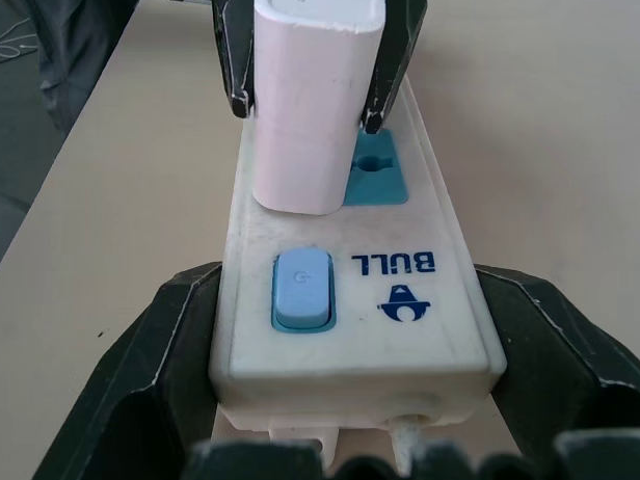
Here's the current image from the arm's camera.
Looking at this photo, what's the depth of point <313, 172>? 3.6 in
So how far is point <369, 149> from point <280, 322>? 2.2 in
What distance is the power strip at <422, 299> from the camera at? 3.3 in
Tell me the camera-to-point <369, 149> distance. 4.4 in
